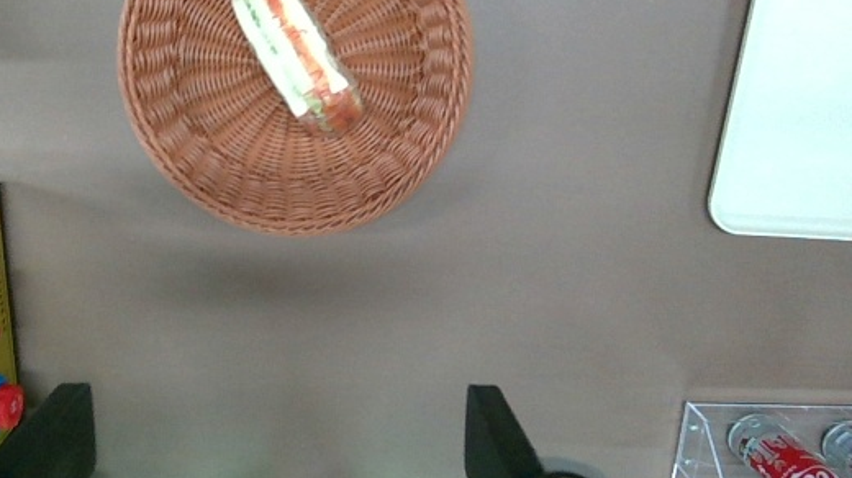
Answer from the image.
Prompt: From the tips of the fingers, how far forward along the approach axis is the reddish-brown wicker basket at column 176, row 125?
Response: 0.418 m

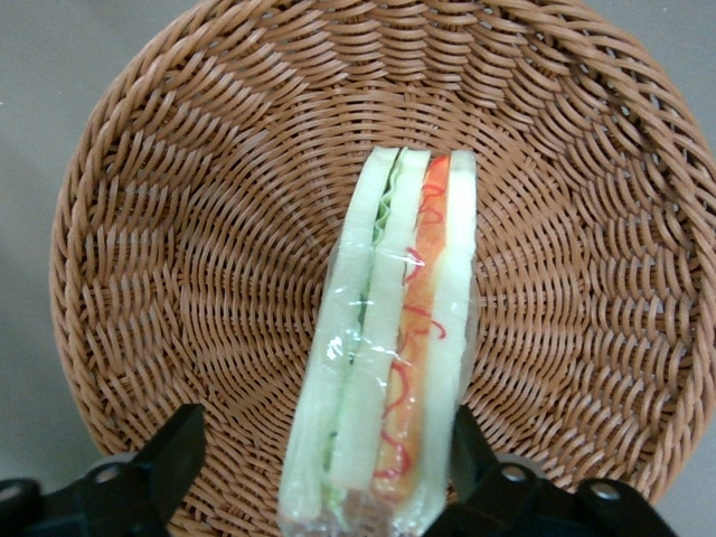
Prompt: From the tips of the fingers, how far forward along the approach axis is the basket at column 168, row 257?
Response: 0.078 m

